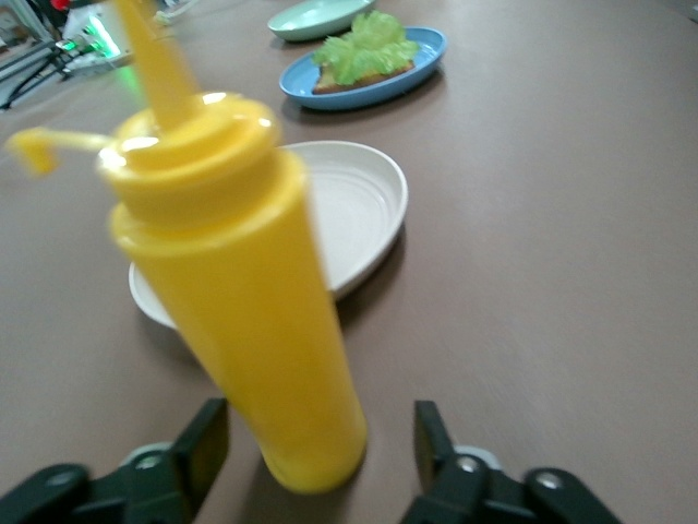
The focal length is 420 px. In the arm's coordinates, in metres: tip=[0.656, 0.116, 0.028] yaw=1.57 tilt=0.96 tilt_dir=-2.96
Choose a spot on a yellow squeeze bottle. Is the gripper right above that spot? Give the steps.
Yellow squeeze bottle: at (209, 218)
Where the gripper would land: (323, 417)
Error right in the image ≈ 0.008 m (as if seen from straight overhead; perspective puts the point's pixel left of the landing spot)
Error up in the image ≈ -0.010 m (as if seen from straight overhead; perspective puts the point's pixel above the landing spot)
Image right, in the arm's axes = (cos(yaw), sin(yaw)) = (cos(1.57), sin(1.57)) = (0.001, 1.000)
Image up, in the arm's axes = (-sin(yaw), cos(yaw)) = (-1.000, 0.001)
Move = error right · image right + error up · image up = 0.008 · (0.001, 1.000) + (-0.010) · (-1.000, 0.001) = (0.010, 0.008) m
Target = tip + move = (0.656, 0.116) + (0.010, 0.008) = (0.666, 0.124) m
Distance to move = √(0.010² + 0.008²) = 0.013 m
Lined up (within 0.02 m)? 0.013 < 0.02, so yes
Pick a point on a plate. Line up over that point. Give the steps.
Plate: at (357, 182)
Where the gripper would land: (323, 417)
Error right in the image ≈ 0.013 m
Error up in the image ≈ 0.200 m
Image right, in the arm's axes = (cos(yaw), sin(yaw)) = (cos(1.57), sin(1.57)) = (0.001, 1.000)
Image up, in the arm's axes = (-sin(yaw), cos(yaw)) = (-1.000, 0.001)
Move = error right · image right + error up · image up = 0.013 · (0.001, 1.000) + 0.200 · (-1.000, 0.001) = (-0.200, 0.013) m
Target = tip + move = (0.656, 0.116) + (-0.200, 0.013) = (0.456, 0.129) m
Distance to move = √((-0.200)² + 0.013²) = 0.200 m
Lined up already (within 0.02 m)? 0.200 ≥ 0.02, so no
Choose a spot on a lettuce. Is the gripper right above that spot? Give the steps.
Lettuce: at (376, 46)
Where the gripper would land: (323, 417)
Error right in the image ≈ 0.047 m
Error up in the image ≈ 0.428 m
Image right, in the arm's axes = (cos(yaw), sin(yaw)) = (cos(1.57), sin(1.57)) = (0.001, 1.000)
Image up, in the arm's axes = (-sin(yaw), cos(yaw)) = (-1.000, 0.001)
Move = error right · image right + error up · image up = 0.047 · (0.001, 1.000) + 0.428 · (-1.000, 0.001) = (-0.428, 0.047) m
Target = tip + move = (0.656, 0.116) + (-0.428, 0.047) = (0.228, 0.163) m
Distance to move = √((-0.428)² + 0.047²) = 0.431 m
Lined up (within 0.02 m)? 0.431 ≥ 0.02, so no
